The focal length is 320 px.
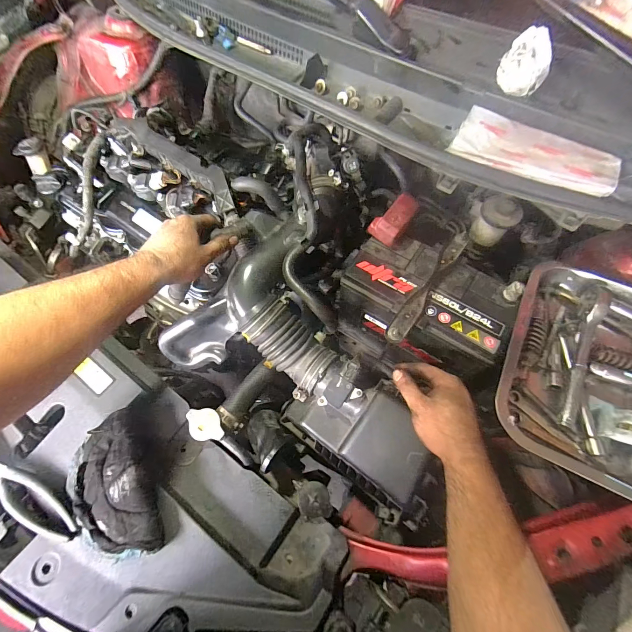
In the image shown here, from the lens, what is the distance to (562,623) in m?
0.271

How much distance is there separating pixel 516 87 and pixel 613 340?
0.336m

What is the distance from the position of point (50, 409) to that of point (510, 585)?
0.601m

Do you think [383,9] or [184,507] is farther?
[383,9]

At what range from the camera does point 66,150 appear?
60.3 cm

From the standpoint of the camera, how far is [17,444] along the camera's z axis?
45.7 centimetres

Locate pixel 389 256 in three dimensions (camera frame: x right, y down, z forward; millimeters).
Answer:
(108, -87, 472)

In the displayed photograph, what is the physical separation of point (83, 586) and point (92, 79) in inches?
41.16

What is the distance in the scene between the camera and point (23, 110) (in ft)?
2.682

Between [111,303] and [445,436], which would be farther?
[445,436]

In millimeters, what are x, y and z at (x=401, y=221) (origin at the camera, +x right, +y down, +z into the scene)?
(120, -133, 451)

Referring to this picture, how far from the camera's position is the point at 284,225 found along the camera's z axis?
0.457m

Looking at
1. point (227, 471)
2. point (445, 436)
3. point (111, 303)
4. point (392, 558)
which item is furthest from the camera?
point (227, 471)

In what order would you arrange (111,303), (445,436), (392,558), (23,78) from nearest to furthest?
(111,303), (445,436), (392,558), (23,78)

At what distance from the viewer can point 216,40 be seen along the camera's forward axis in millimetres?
553

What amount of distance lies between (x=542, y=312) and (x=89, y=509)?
0.635 meters

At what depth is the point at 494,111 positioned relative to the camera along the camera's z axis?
410 millimetres

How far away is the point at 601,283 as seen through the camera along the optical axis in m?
0.416

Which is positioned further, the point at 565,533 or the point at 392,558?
the point at 392,558

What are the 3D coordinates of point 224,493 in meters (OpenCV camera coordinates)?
(-0.124, 0.242, 0.435)

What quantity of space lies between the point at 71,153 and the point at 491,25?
2.403 feet

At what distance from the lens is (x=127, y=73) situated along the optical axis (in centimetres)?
76.5

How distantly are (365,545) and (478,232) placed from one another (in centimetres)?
46.9
